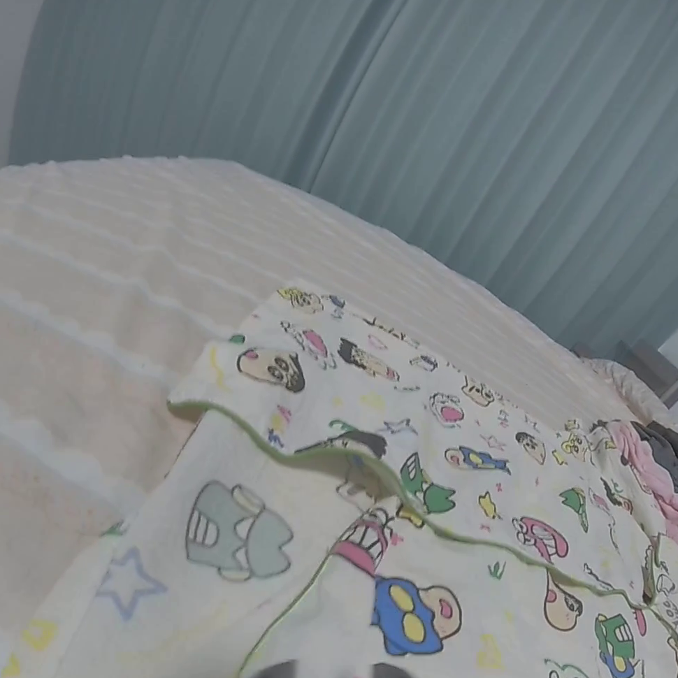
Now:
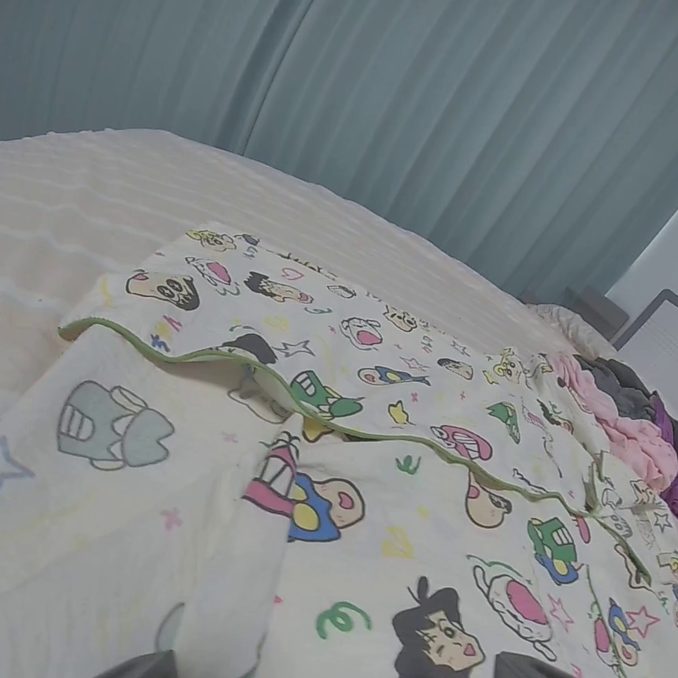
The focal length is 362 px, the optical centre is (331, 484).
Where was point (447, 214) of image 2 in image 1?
[507, 264]
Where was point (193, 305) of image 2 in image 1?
[300, 386]
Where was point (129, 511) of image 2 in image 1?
[261, 629]
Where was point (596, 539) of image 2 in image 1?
[651, 632]
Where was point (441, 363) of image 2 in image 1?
[516, 440]
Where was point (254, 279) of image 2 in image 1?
[345, 348]
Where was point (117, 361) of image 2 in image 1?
[236, 455]
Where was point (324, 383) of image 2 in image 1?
[423, 479]
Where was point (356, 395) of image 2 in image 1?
[447, 483]
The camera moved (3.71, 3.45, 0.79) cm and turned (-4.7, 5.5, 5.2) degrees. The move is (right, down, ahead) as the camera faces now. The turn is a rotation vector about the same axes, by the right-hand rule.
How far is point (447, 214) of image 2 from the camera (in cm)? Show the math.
In image 1: (507, 264)
Lens distortion: too large to triangulate
Depth ≈ 119.4 cm
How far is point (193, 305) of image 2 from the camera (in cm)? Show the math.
In image 1: (300, 386)
Lens distortion: too large to triangulate
Depth ≈ 19.9 cm
